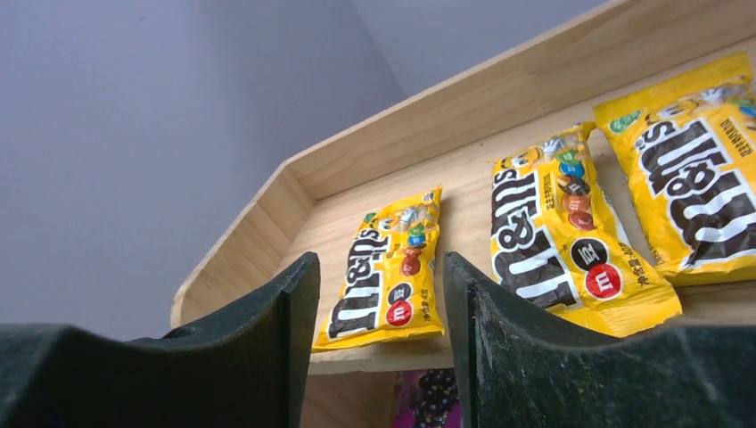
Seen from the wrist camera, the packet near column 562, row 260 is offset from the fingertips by 6.7 cm to the right.
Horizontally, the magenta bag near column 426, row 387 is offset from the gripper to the right.
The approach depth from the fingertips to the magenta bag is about 1.4 cm.
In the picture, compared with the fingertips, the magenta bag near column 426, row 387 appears lower.
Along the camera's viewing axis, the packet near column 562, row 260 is 14.3 cm out.
